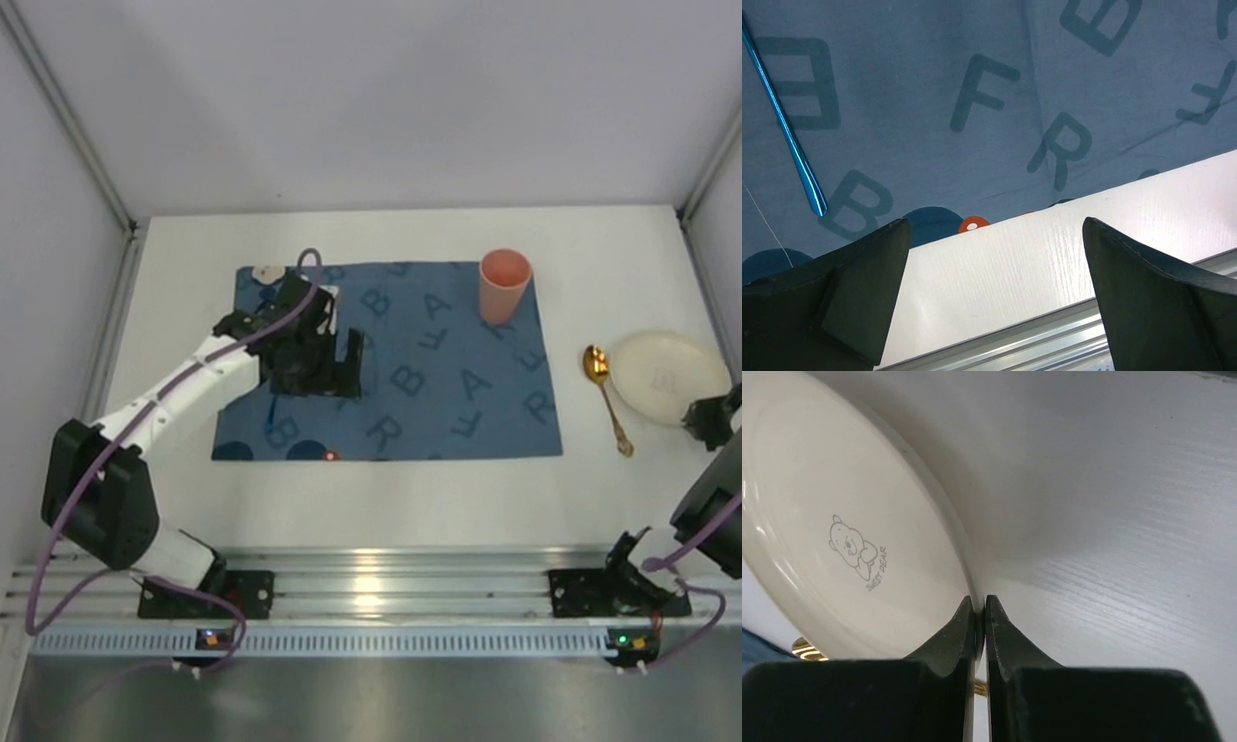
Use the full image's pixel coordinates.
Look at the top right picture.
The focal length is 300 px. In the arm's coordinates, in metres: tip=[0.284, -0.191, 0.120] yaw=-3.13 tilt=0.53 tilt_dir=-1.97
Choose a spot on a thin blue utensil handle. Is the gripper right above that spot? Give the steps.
Thin blue utensil handle: pixel (785, 131)
Where the gripper would land: (967, 163)
Gap right in the image ≈ -0.125 m
Gap up in the image ≈ 0.032 m
Image right, in the arm's axes = (cos(yaw), sin(yaw)) = (cos(-3.13), sin(-3.13)) = (-1.000, -0.012)
Image up, in the arm's axes = (-sin(yaw), cos(yaw)) = (0.012, -1.000)
Move = gap right · image right + gap up · image up = -0.125 · (-1.000, -0.012) + 0.032 · (0.012, -1.000) = (0.125, -0.030) m
Target = tip + move = (0.284, -0.191) + (0.125, -0.030) = (0.409, -0.221) m
Distance to move = √(0.125² + (-0.030)²) = 0.129 m
Lined up (within 0.02 m)? 0.129 ≥ 0.02, so no
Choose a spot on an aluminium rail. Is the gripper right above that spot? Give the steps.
Aluminium rail: pixel (1051, 341)
Where the gripper would land: (967, 163)
Gap right in the image ≈ 0.094 m
Gap up in the image ≈ -0.235 m
Image right, in the arm's axes = (cos(yaw), sin(yaw)) = (cos(-3.13), sin(-3.13)) = (-1.000, -0.012)
Image up, in the arm's axes = (-sin(yaw), cos(yaw)) = (0.012, -1.000)
Move = gap right · image right + gap up · image up = 0.094 · (-1.000, -0.012) + (-0.235) · (0.012, -1.000) = (-0.097, 0.234) m
Target = tip + move = (0.284, -0.191) + (-0.097, 0.234) = (0.187, 0.043) m
Distance to move = √((-0.097)² + 0.234²) = 0.253 m
Lined up (within 0.02 m)? 0.253 ≥ 0.02, so no
